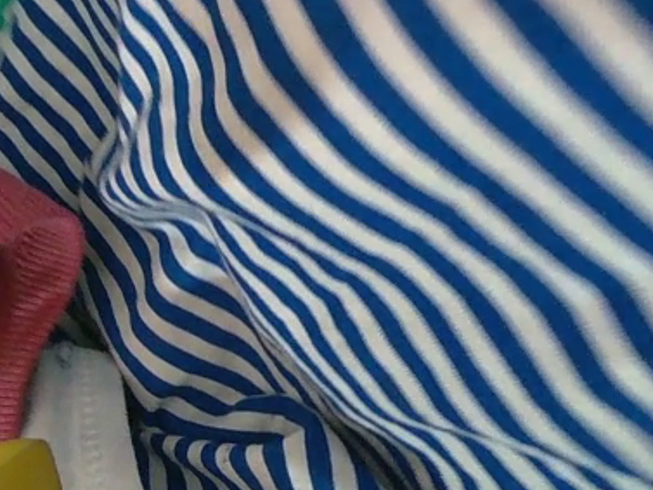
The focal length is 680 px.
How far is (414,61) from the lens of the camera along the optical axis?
3.60 inches

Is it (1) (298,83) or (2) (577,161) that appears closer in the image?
(2) (577,161)

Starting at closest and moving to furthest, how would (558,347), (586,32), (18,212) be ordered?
(586,32), (558,347), (18,212)

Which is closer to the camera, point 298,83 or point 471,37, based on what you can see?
point 471,37

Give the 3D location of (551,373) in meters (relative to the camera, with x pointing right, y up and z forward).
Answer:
(0.033, -0.019, 0.100)

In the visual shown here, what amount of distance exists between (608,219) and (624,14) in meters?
0.024

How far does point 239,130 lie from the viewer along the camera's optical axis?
0.119 metres

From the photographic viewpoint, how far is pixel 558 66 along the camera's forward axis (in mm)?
78

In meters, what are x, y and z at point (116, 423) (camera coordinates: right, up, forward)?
(-0.051, -0.043, 0.168)

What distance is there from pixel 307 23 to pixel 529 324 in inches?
2.20

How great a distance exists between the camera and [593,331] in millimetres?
92

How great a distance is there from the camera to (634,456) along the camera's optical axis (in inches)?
3.81

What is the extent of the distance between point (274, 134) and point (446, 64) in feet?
0.117

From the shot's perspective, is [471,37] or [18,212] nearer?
[471,37]

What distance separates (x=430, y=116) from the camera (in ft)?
0.304

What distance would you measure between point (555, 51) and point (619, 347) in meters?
0.040

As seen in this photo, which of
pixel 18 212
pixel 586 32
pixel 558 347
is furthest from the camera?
pixel 18 212

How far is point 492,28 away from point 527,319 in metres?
0.042

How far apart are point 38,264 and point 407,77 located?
108mm

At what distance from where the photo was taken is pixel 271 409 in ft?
0.575

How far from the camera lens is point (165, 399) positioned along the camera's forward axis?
7.07 inches

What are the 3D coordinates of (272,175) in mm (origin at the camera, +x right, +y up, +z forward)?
(-9, 12, 118)

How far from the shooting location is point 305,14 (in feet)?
0.335
